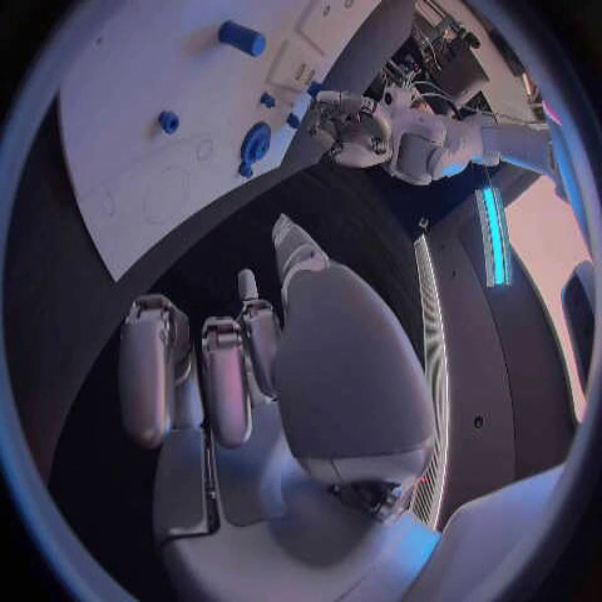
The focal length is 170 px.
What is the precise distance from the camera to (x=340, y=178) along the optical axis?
158.5 centimetres

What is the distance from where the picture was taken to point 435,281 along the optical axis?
5.220 ft

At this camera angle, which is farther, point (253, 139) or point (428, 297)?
point (428, 297)

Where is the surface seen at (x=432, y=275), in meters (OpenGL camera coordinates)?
(1.675, 0.257, -1.686)

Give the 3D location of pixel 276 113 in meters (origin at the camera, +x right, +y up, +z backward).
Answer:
(-0.032, 0.244, -0.209)

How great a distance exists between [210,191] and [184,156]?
86 mm

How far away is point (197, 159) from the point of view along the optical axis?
0.153 m

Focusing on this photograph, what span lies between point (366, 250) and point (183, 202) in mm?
1414

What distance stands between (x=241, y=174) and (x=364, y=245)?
132.3cm

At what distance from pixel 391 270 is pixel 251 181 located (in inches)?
61.76

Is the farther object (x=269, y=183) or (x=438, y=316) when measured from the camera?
(x=438, y=316)

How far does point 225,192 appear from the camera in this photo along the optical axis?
0.255 m

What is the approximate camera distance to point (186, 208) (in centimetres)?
19.2

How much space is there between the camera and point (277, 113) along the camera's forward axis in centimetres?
21.1

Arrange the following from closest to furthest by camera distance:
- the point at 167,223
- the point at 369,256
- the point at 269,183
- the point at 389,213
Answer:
the point at 167,223 → the point at 269,183 → the point at 369,256 → the point at 389,213

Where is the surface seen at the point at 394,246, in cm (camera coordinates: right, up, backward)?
(114.5, 51.2, -174.6)

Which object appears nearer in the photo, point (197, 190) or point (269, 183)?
point (197, 190)

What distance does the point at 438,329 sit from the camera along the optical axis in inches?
50.39

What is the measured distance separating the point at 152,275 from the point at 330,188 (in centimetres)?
151.3

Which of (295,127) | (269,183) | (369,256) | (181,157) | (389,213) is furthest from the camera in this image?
(389,213)

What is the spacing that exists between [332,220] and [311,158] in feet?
2.289

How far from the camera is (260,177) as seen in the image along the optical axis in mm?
349

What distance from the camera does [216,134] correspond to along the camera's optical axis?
5.87 inches
